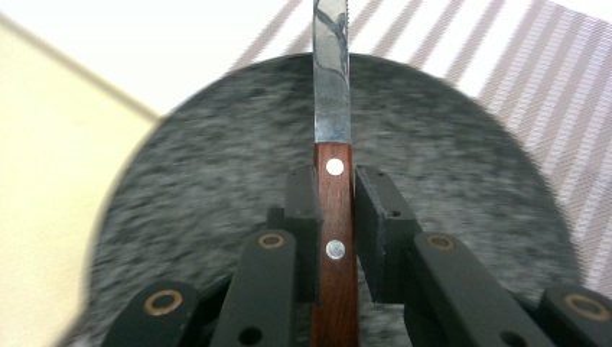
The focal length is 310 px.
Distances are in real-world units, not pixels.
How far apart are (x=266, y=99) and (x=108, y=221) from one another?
0.302 feet

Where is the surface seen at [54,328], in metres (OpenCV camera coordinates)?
(-0.117, 0.072, 0.145)

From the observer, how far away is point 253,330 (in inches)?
1.87

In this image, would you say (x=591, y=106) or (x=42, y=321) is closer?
(x=42, y=321)

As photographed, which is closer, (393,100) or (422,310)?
(422,310)

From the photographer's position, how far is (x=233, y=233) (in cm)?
14.6

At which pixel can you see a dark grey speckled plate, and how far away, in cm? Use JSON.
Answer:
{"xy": [218, 190], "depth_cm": 14.9}

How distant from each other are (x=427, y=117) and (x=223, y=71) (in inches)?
4.79

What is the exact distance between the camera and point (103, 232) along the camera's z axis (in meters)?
0.14

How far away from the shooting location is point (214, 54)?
0.639ft

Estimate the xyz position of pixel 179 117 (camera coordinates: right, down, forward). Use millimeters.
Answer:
(-61, -27, 152)

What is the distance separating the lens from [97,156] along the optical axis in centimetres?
17.3

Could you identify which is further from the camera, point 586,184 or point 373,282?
point 586,184

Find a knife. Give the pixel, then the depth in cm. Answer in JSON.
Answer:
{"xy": [332, 145], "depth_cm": 10.0}

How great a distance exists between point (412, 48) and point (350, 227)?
151 millimetres

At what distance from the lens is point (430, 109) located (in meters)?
0.16

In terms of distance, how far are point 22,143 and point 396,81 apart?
0.21m

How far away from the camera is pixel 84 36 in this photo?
0.20 meters

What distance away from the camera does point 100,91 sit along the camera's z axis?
0.19m
